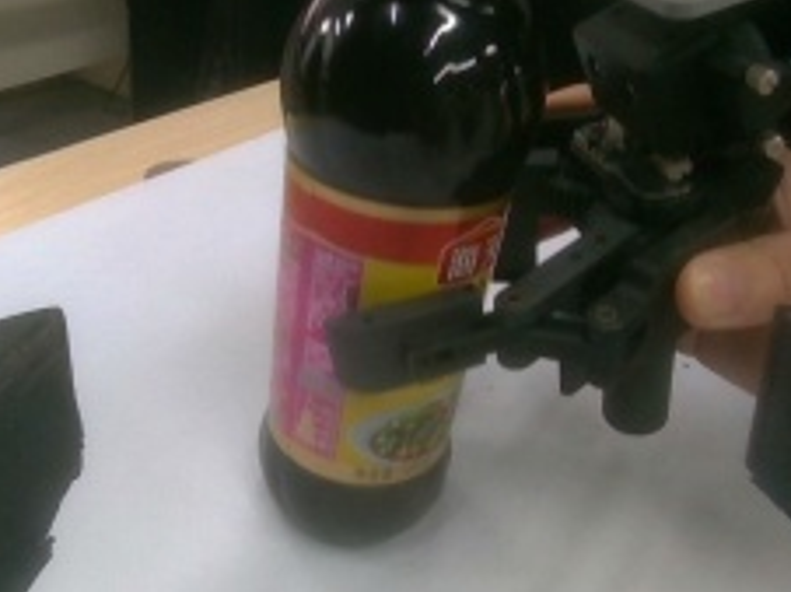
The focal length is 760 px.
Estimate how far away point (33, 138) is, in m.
1.986
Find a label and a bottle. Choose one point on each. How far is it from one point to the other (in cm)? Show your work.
Label: at (369, 253), depth ≈ 18.5 cm
Bottle: at (407, 85), depth ≈ 16.4 cm
Gap in the image plane ≈ 3.6 cm
Depth gap = 18.5 - 16.4 = 2.1 cm
Straight-line distance = sqrt(gap in the image plane^2 + depth gap^2) = sqrt(3.6^2 + 2.1^2) = 4.2 cm
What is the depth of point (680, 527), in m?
0.277
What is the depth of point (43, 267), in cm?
36.7
